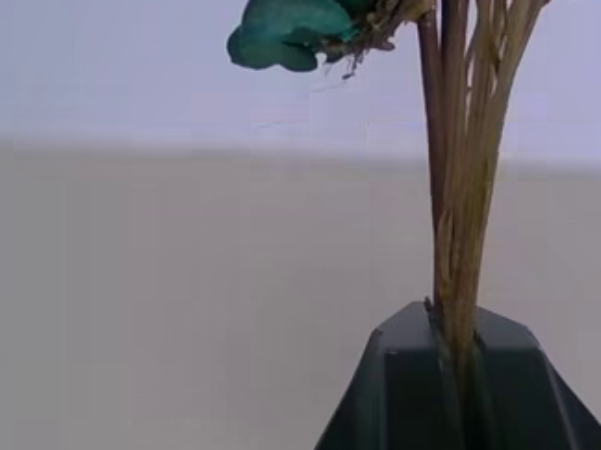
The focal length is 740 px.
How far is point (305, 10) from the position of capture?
0.096m

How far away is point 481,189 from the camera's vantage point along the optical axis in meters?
0.085

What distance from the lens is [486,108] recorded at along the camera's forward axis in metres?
0.085

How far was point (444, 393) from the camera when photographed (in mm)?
72

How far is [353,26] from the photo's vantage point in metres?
0.095

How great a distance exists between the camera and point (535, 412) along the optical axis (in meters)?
0.069
